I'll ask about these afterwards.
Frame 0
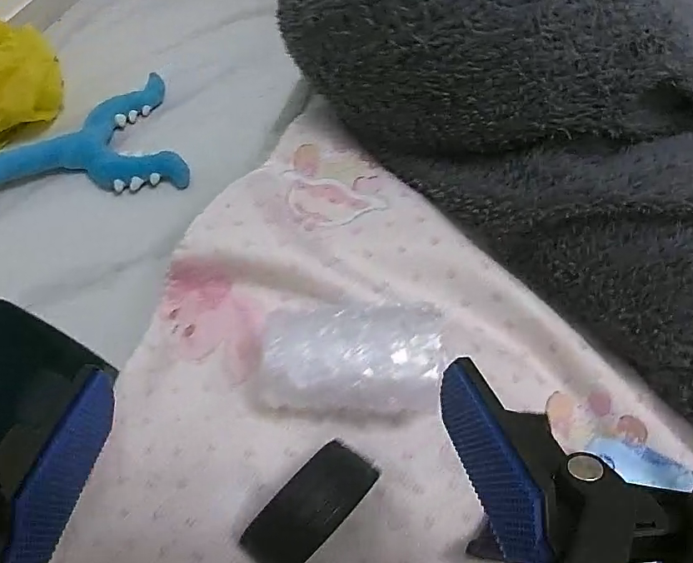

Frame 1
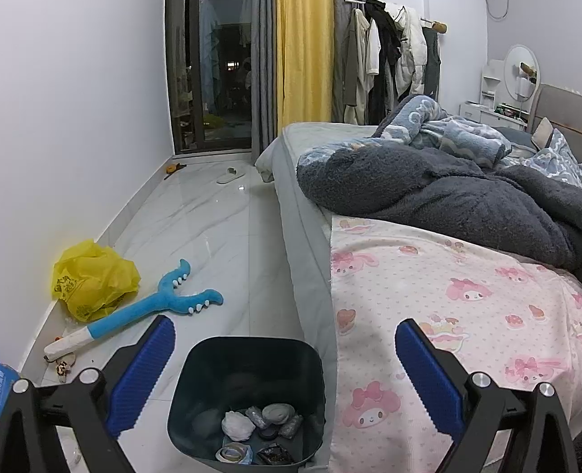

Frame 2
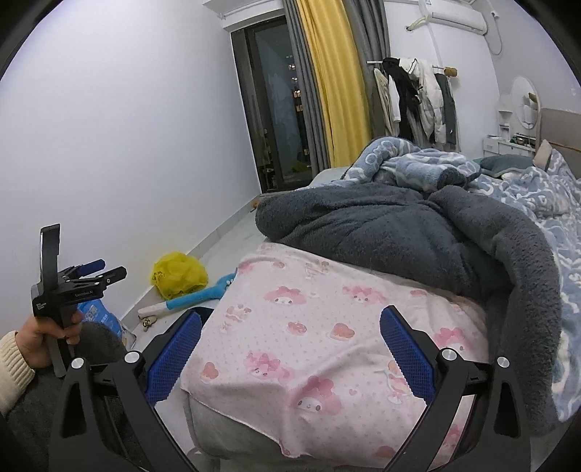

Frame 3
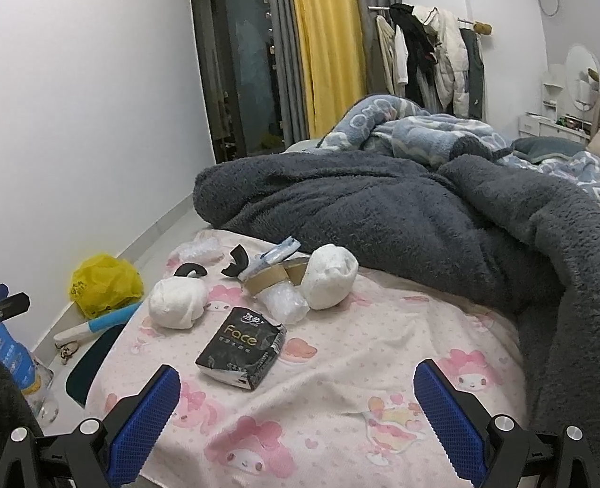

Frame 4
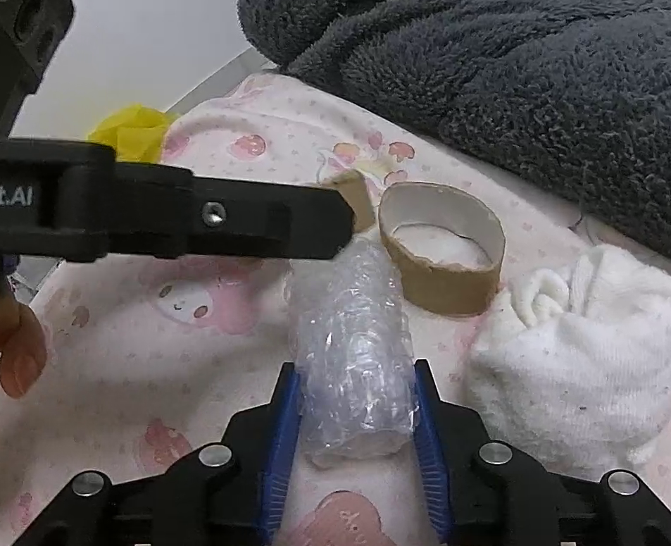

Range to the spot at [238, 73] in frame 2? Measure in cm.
201.6 centimetres.
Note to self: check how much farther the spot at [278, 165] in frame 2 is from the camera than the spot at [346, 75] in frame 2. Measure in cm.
93.8 centimetres.
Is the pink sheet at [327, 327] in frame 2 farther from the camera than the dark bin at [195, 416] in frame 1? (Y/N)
N.
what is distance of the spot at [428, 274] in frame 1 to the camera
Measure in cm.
32.7 centimetres.
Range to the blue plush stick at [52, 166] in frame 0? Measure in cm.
75.8 centimetres.
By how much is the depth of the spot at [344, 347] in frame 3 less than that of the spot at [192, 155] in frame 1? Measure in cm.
202.8 centimetres.
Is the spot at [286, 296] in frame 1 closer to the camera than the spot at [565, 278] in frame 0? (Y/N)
N.
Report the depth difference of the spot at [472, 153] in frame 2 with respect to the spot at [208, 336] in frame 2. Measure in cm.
115.7 centimetres.
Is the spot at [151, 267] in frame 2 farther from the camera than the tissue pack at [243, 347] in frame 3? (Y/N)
Y.
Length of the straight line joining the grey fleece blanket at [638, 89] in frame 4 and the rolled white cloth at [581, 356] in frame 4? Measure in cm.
11.4 centimetres.
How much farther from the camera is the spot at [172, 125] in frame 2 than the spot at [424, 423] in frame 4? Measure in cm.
115.6 centimetres.
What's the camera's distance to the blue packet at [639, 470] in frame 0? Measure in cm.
15.6 centimetres.
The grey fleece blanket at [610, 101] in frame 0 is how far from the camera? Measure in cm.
16.9 centimetres.
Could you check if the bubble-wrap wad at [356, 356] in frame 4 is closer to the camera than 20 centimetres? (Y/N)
Y.
